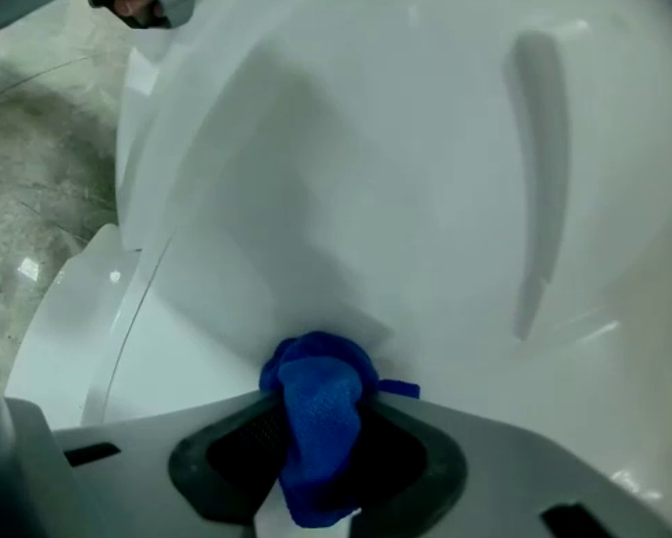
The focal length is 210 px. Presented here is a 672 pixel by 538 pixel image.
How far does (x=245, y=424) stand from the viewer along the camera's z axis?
0.058 m

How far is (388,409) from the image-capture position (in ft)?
0.237

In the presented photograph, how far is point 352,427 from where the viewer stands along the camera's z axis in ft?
0.233

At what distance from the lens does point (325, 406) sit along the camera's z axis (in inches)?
2.89

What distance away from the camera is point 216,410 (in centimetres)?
6.5

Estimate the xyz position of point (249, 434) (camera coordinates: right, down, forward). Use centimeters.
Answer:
(-3.1, 6.1, 5.9)

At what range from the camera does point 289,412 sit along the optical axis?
0.245ft

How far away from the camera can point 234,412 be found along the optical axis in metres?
0.065

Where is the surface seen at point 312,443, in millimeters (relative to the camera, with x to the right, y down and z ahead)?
(-8, 69, 66)

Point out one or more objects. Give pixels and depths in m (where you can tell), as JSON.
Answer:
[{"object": "white inner wall", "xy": [423, 190]}, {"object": "bunched blue cloth", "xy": [319, 410], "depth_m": 0.073}]

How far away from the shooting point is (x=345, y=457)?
65 millimetres
